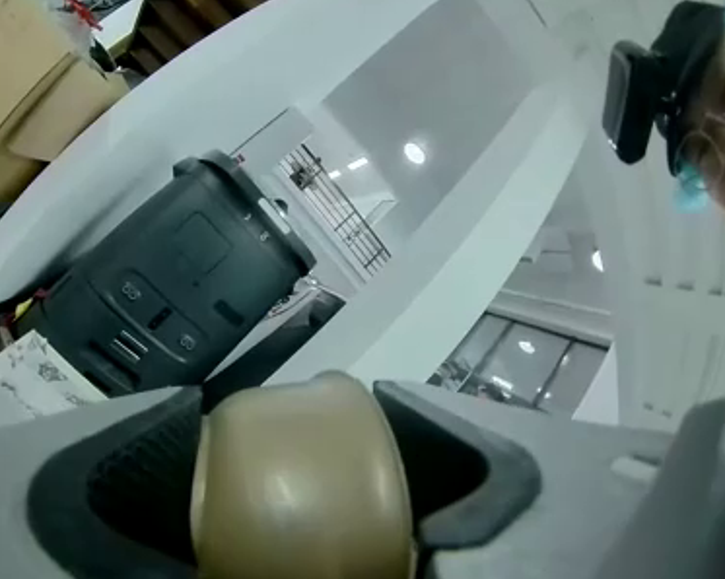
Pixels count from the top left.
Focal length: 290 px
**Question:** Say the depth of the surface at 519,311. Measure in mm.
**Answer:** 6508 millimetres

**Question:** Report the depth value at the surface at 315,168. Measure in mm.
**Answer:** 5897 millimetres

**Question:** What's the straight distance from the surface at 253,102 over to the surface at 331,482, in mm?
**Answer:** 1486 millimetres

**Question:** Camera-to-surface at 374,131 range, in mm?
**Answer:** 5544 millimetres

